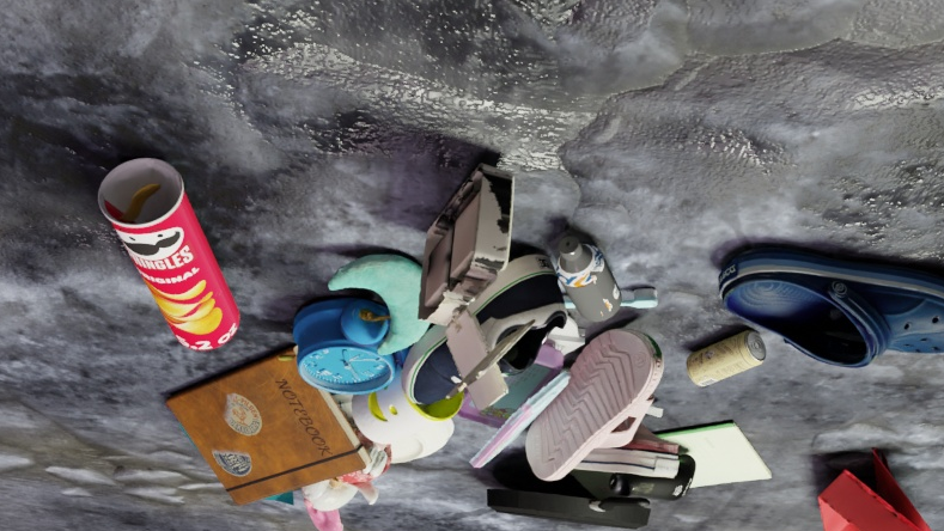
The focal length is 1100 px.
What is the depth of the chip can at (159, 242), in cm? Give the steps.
Edges: (123, 162), (227, 341)
Physical span across the view ~ 19.0 cm
Span in pixels = sqrt((227 - 123)**2 + (341 - 162)**2) = 207 px
Distance from the camera = focal length * physical span / span in pixels = 1100 * 19.0 / 207 = 101.0 cm
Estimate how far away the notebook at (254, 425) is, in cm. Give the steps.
Edges: (203, 458), (338, 405)
Physical span across the view ~ 17.2 cm
Span in pixels = sqrt((338 - 203)**2 + (458 - 405)**2) = 145 px
Distance from the camera = focal length * physical span / span in pixels = 1100 * 17.2 / 145 = 130.5 cm
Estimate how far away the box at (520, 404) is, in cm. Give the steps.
Edges: (469, 459), (568, 374)
Physical span across the view ~ 14.4 cm
Span in pixels = sqrt((568 - 469)**2 + (459 - 374)**2) = 130 px
Distance from the camera = focal length * physical span / span in pixels = 1100 * 14.4 / 130 = 121.8 cm
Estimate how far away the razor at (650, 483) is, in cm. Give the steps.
Edges: (611, 489), (695, 464)
Physical span across the view ~ 11.0 cm
Span in pixels = sqrt((695 - 611)**2 + (489 - 464)**2) = 88 px
Distance from the camera = focal length * physical span / span in pixels = 1100 * 11.0 / 88 = 137.5 cm
